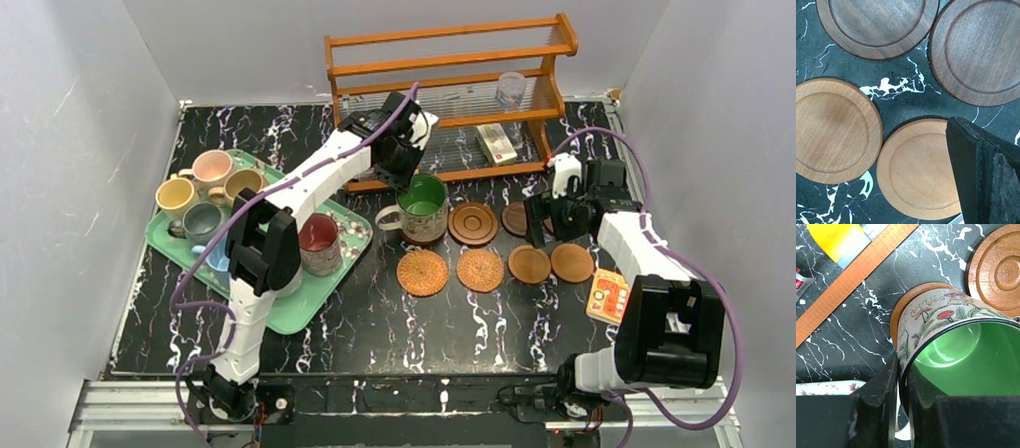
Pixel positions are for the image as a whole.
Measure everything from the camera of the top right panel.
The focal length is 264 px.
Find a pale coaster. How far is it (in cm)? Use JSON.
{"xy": [830, 139], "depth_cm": 21.4}
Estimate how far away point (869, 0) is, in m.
0.189
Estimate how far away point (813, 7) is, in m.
0.198
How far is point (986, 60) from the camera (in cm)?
19.4
